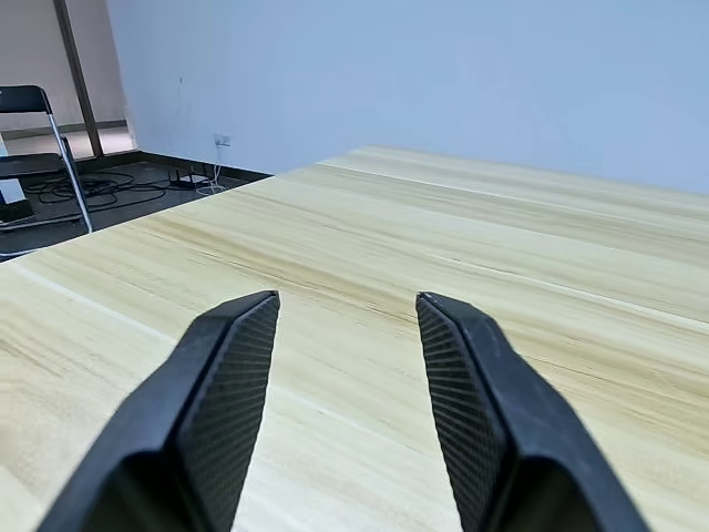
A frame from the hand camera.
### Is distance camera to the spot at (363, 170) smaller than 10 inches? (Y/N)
N

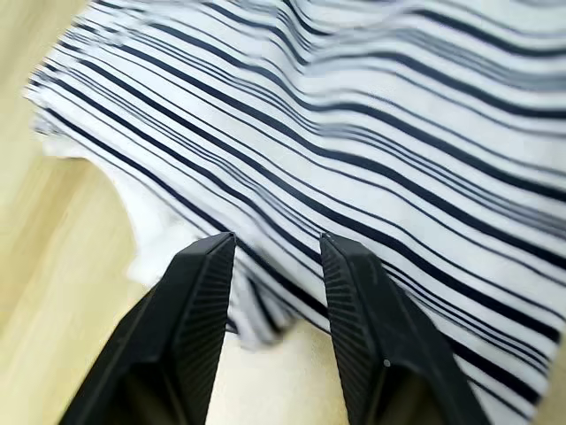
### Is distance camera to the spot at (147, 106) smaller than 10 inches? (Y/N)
Y

